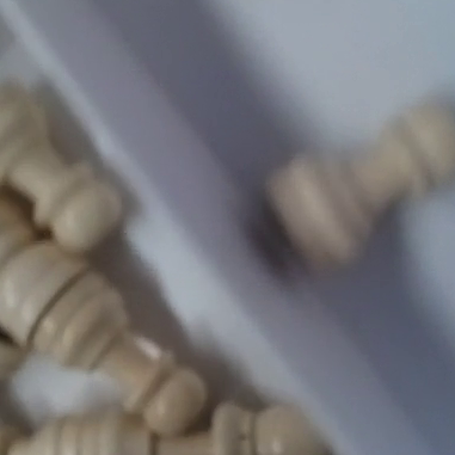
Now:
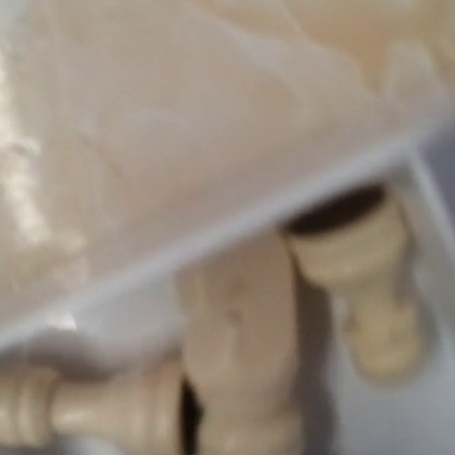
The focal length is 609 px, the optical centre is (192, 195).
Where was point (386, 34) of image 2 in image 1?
out of view
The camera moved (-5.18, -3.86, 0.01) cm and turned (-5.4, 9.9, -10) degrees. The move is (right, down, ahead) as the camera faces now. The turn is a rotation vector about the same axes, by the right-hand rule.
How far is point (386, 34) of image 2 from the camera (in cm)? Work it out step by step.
Match in image 1: out of view, so can't triangulate
Depth by eye: about 8.6 cm
